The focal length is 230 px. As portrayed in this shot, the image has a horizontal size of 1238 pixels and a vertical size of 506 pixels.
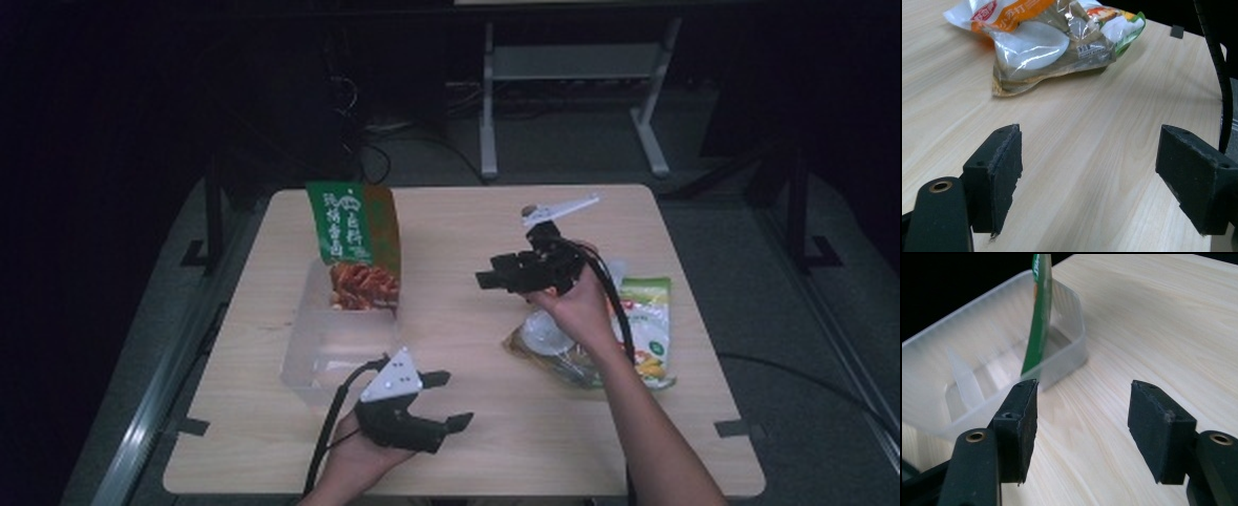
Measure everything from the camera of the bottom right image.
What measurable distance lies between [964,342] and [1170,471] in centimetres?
33.9

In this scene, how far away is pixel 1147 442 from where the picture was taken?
84mm

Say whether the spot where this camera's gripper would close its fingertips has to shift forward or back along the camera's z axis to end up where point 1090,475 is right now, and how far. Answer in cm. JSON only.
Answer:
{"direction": "forward", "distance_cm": 11.5}

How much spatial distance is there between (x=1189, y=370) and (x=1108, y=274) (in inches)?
10.46

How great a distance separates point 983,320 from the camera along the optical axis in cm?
33.6

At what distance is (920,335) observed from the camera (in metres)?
0.303

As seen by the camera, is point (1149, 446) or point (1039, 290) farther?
point (1039, 290)

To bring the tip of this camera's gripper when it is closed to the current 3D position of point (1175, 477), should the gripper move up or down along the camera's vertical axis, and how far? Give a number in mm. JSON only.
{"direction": "down", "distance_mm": 23}

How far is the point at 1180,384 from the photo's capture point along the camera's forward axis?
0.856 feet

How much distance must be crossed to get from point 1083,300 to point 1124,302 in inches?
2.97

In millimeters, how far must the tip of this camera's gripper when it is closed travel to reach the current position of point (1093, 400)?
169

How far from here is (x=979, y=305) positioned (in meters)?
0.323

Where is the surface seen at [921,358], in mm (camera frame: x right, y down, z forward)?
(-212, -31, 316)

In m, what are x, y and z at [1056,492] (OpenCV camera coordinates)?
(-0.013, 0.112, 0.225)

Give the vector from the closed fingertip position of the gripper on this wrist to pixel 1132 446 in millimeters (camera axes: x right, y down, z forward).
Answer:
(59, 59, 121)

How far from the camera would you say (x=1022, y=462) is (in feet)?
0.239

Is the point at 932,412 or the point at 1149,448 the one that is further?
the point at 932,412

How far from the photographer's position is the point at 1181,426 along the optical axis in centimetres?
6.9

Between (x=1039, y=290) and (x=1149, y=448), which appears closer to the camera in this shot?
(x=1149, y=448)

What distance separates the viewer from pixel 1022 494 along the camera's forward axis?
0.233m

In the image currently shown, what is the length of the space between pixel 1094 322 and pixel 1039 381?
14.6cm

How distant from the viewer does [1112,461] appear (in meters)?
0.230

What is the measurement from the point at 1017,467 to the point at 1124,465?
0.578ft

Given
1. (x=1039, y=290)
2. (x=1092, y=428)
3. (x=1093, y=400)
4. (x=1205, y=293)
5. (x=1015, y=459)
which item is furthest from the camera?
(x=1205, y=293)

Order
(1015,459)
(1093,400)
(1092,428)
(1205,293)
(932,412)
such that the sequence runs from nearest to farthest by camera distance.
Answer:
(1015,459) < (1092,428) < (1093,400) < (932,412) < (1205,293)

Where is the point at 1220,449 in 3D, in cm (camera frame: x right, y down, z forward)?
(4.1, 1.9, 6.3)

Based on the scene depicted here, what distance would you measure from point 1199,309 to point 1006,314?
0.280 metres
